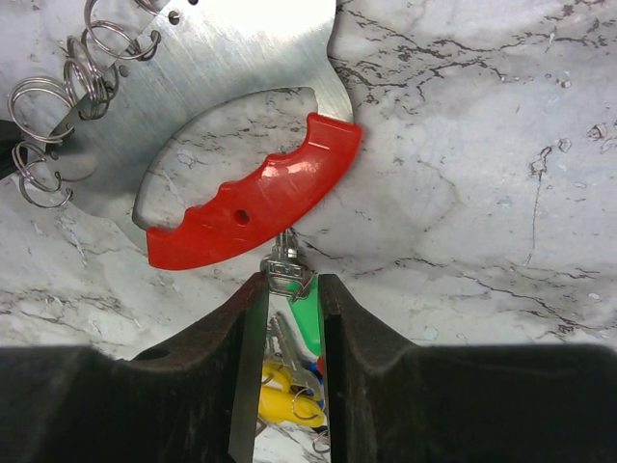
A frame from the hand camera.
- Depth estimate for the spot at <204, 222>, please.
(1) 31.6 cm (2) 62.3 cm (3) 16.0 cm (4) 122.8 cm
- 3
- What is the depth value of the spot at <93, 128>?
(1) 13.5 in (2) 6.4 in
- 2
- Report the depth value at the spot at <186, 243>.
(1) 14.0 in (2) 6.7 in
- 2
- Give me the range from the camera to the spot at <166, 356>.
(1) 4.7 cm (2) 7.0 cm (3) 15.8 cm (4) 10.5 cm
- 2
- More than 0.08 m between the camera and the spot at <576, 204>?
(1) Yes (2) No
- 1
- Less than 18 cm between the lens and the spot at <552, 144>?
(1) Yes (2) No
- 1
